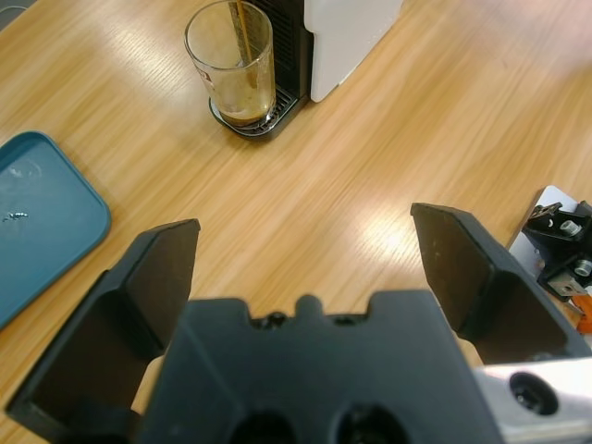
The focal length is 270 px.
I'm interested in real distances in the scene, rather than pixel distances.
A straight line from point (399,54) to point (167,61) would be 296mm long.
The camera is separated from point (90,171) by 310mm.
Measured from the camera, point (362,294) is 290mm away.
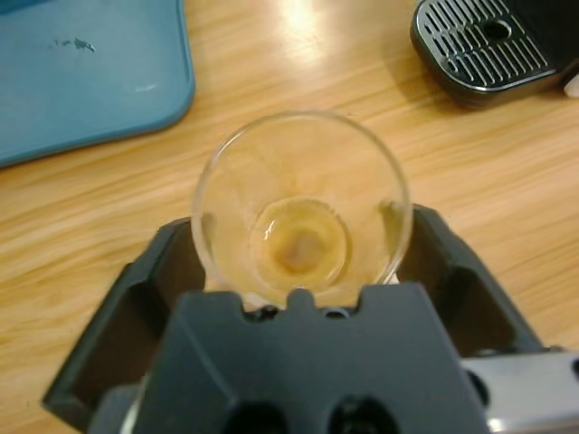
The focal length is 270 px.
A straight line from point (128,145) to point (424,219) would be 191mm long.
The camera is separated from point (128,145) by 184mm.
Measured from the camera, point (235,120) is 188mm away.
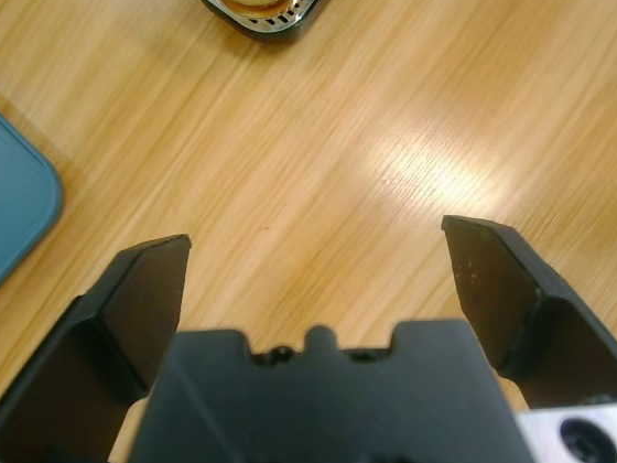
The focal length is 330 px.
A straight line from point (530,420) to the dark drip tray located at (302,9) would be 245mm long.
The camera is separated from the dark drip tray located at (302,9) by 219mm.
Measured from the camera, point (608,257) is 249mm away.
